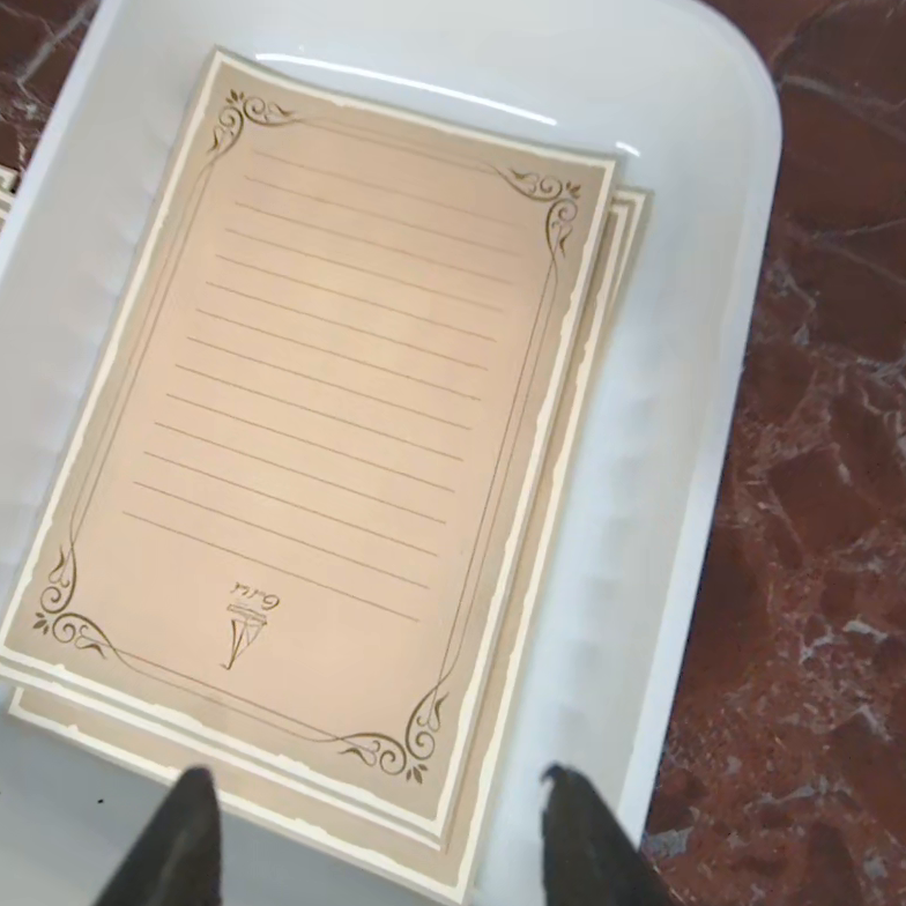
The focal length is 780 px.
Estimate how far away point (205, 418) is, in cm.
32.5
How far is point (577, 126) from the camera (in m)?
0.329
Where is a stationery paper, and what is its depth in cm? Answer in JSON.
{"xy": [274, 562], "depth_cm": 31.0}
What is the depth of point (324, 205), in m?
0.341
